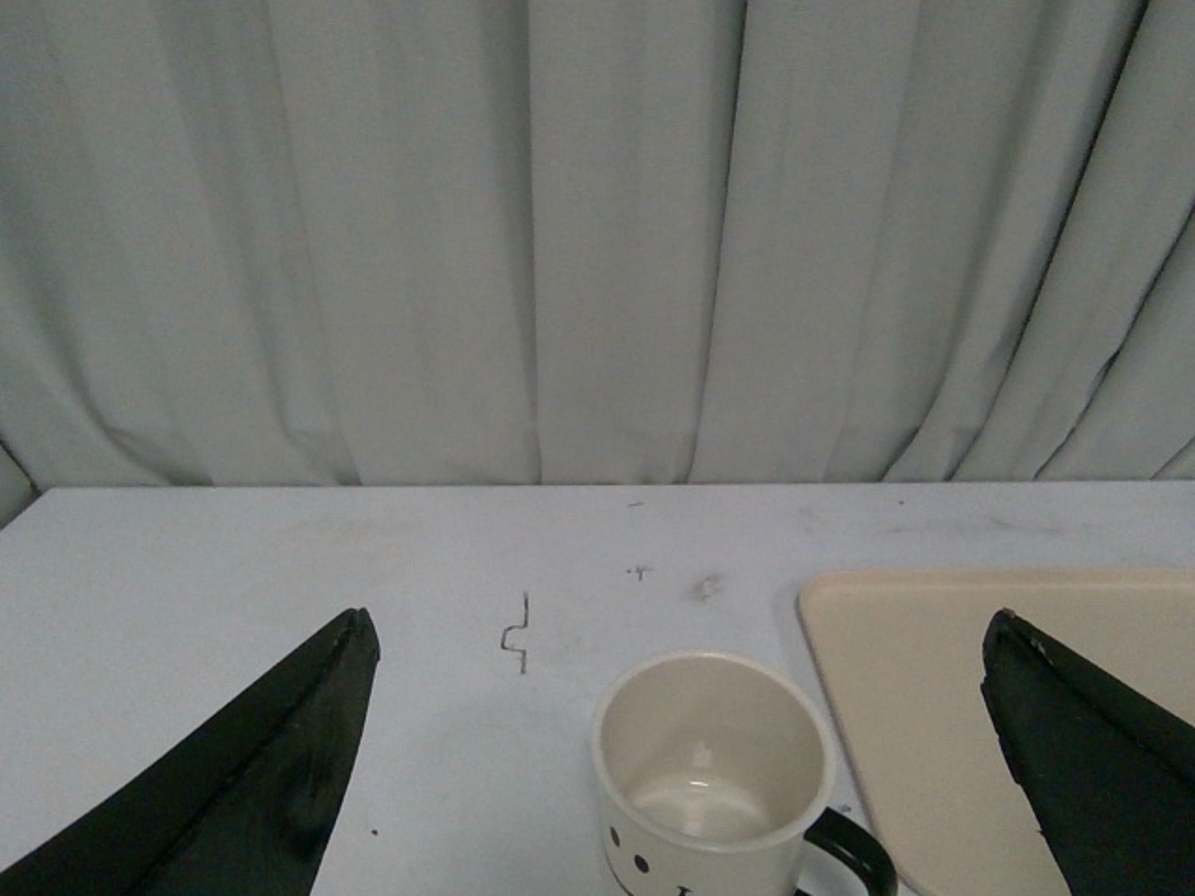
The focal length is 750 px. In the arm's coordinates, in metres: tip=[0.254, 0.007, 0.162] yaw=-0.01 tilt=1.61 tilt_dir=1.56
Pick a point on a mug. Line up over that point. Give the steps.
Mug: at (710, 768)
Going straight down, the gripper lands: below the picture
Gap right in the picture: about 0.054 m
Gap up in the picture: about 0.180 m
Picture right, in the arm's axes = (cos(yaw), sin(yaw)) = (cos(-0.01), sin(-0.01)) = (1.000, -0.010)
Picture up, in the arm's axes = (-sin(yaw), cos(yaw)) = (0.010, 1.000)
Move = gap right * picture right + gap up * picture up = 0.054 * (1.000, -0.010) + 0.180 * (0.010, 1.000) = (0.056, 0.179) m
New position = tip + move = (0.254, 0.007) + (0.056, 0.179) = (0.310, 0.186) m
Distance to move = sqrt(0.056^2 + 0.179^2) = 0.188 m
Already lined up (within 0.02 m)? 0.188 >= 0.02, so no
